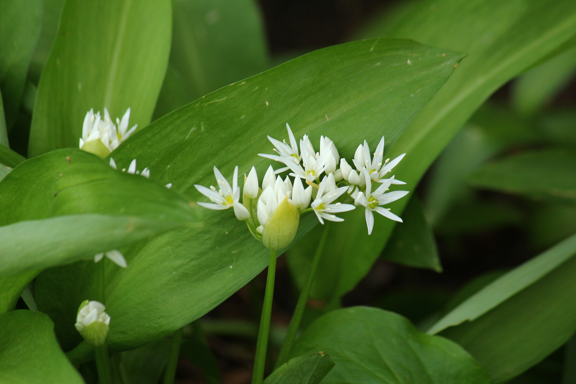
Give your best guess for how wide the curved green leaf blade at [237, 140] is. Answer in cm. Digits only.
6
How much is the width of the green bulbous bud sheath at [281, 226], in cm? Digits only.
1
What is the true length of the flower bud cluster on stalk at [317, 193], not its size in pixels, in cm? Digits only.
6
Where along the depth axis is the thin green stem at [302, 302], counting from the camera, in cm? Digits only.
19
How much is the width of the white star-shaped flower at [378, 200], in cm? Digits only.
2
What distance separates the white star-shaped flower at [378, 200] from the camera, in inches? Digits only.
7
